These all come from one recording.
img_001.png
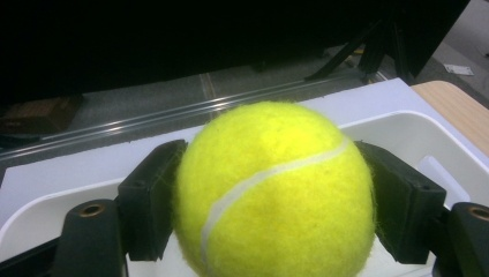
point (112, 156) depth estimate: 27.6 centimeters
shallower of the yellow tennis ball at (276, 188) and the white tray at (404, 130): the yellow tennis ball
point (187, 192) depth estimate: 7.3 centimeters
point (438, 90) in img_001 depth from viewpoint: 37.8 centimeters
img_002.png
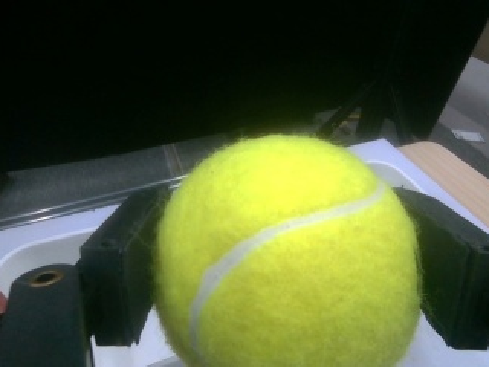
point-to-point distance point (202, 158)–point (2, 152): 70.4 centimeters
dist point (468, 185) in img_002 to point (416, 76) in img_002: 105.6 centimeters
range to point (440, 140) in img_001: 17.7 centimeters
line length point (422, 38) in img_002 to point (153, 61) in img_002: 96.5 centimeters
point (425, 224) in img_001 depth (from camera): 6.8 centimeters
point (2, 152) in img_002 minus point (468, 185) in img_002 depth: 66.2 centimeters
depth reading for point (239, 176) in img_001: 6.6 centimeters
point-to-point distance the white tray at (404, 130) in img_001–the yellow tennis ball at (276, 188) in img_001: 17.4 centimeters
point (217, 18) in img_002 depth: 99.4 centimeters
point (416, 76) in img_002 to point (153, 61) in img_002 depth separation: 27.9 centimeters
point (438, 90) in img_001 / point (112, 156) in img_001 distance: 46.2 centimeters
